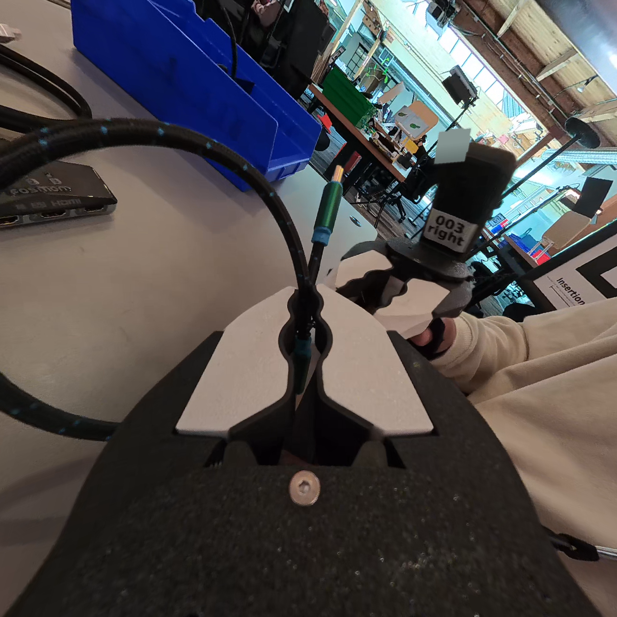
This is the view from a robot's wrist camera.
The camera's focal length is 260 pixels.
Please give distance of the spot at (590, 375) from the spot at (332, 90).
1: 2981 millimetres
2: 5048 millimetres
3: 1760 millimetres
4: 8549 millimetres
3
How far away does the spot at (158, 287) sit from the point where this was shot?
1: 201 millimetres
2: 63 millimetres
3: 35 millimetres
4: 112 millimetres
1
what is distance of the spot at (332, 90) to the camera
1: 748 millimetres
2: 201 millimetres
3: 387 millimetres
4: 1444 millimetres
4
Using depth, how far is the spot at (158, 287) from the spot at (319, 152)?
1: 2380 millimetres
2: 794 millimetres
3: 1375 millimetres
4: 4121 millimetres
4
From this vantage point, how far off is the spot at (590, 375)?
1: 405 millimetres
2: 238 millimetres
2
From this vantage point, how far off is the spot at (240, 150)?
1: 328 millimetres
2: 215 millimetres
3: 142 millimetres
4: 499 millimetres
1
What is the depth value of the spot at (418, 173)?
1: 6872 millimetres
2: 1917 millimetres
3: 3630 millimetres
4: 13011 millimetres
3
